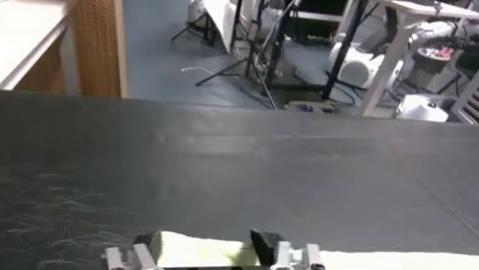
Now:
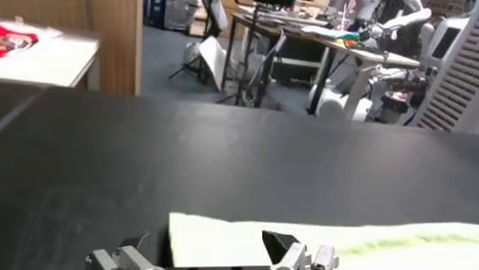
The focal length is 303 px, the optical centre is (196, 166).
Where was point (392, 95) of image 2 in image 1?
[426, 52]
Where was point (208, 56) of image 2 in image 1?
[215, 13]
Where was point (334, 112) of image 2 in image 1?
[359, 76]
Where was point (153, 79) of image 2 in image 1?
[154, 42]
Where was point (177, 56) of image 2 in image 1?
[181, 13]
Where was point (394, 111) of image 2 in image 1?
[427, 71]
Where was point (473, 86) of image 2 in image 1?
out of view
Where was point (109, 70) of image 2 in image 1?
[88, 41]
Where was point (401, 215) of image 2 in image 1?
out of view
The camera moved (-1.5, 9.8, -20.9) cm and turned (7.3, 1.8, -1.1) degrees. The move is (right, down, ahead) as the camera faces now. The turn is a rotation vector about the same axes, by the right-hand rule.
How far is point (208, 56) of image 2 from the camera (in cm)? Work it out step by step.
Same point in image 1: (215, 13)
Lens distortion: small
Without the rotation = (215, 13) rotated by (-7.3, -1.8, 1.1) degrees = (207, 59)
Shift in y = 59 - 56 = 3 px, too small to triangulate
Depth by eye ~ 311.2 cm
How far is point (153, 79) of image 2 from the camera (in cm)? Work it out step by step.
Same point in image 1: (154, 42)
Lens distortion: small
Without the rotation = (154, 42) rotated by (-7.3, -1.8, 1.1) degrees = (148, 84)
Shift in x = 148 - 153 = -5 px, too small to triangulate
Depth by eye ~ 322.5 cm
